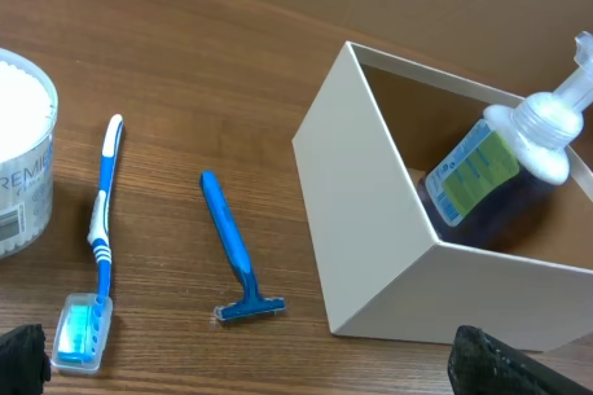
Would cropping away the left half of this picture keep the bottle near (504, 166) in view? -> yes
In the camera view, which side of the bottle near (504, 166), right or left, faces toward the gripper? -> left
